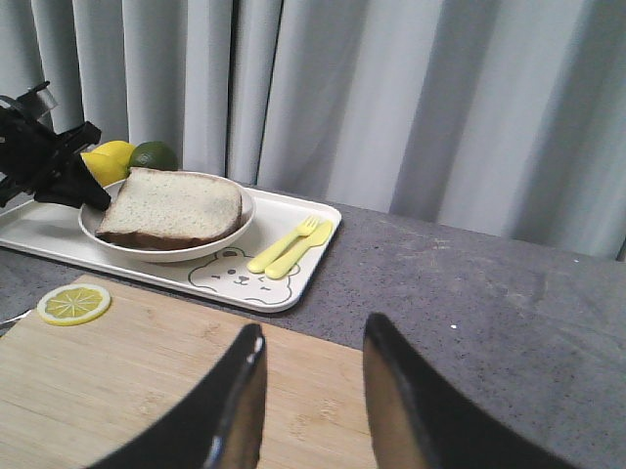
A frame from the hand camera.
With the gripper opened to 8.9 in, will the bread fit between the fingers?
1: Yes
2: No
1
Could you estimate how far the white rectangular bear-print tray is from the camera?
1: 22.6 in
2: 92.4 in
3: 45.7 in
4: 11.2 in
1
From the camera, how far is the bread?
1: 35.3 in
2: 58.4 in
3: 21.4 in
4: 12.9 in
3
